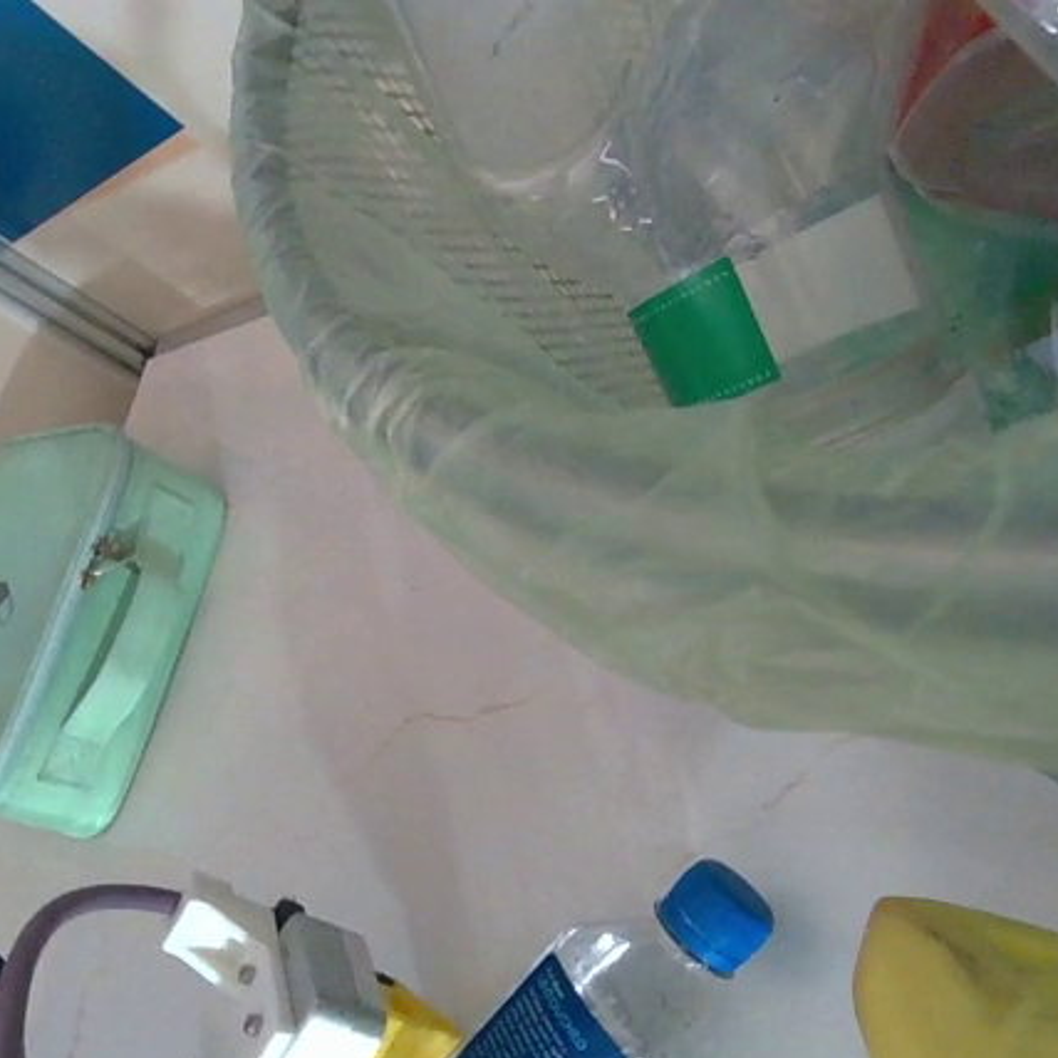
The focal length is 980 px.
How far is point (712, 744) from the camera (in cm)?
35.9
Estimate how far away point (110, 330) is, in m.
0.858
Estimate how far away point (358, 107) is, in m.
0.152
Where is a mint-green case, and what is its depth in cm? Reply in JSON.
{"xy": [33, 682], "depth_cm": 55.9}
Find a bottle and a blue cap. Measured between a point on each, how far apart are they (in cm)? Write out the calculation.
Bottle: pixel (583, 1054), depth: about 29.2 cm
Blue cap: pixel (717, 915), depth: about 29.6 cm
Difference across the image: about 5.8 cm
Depth difference = 29.6 - 29.2 = 0.4 cm
Total distance = sqrt(difference across the image^2 + depth difference^2) = sqrt(5.8^2 + 0.4^2) = 5.8 cm
